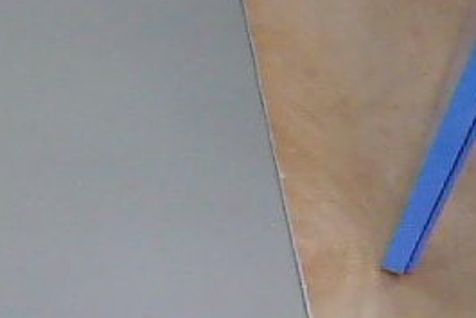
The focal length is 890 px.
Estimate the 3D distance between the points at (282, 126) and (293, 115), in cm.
3.4
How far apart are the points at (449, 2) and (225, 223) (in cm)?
82.7
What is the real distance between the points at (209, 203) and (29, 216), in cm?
32.6
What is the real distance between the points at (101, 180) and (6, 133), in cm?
22.2
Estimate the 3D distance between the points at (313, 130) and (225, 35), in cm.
33.6
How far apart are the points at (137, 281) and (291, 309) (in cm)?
26.1
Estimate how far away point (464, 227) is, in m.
1.575
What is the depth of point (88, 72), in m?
1.838
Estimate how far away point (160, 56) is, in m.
1.869
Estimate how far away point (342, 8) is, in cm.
194.4
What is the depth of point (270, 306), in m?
1.475
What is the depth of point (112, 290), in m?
1.500
